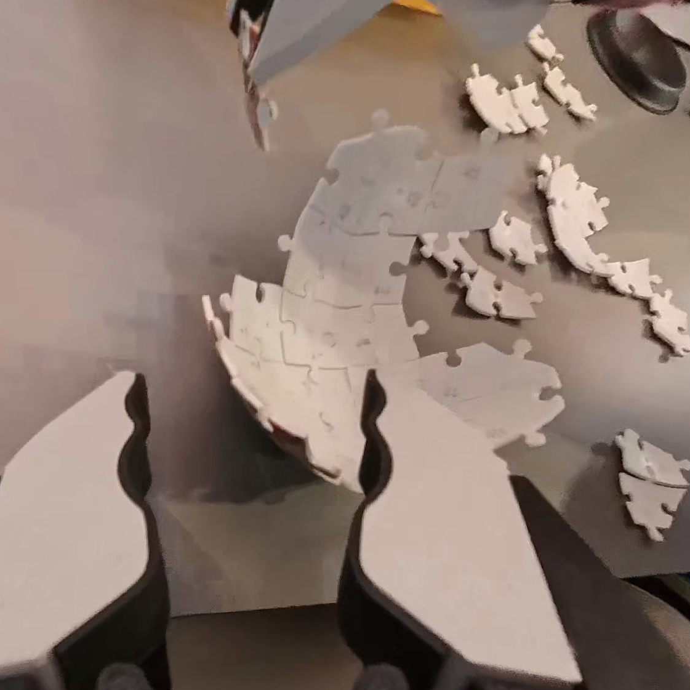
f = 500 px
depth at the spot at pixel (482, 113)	30.4cm
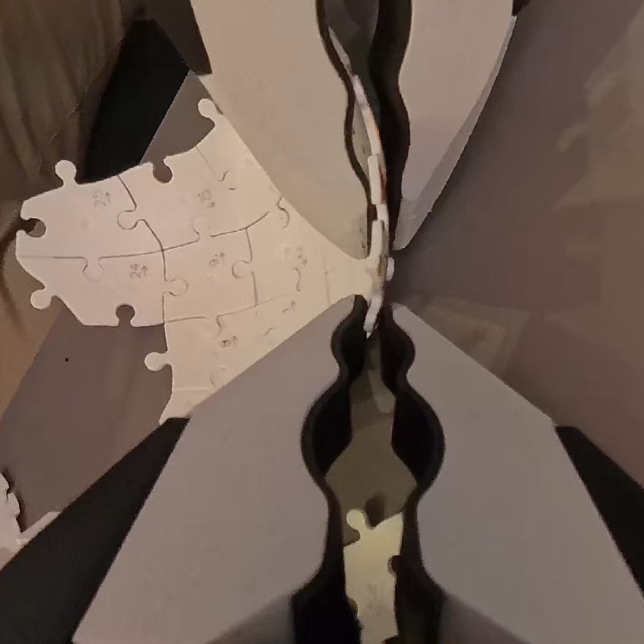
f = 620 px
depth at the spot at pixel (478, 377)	10.3cm
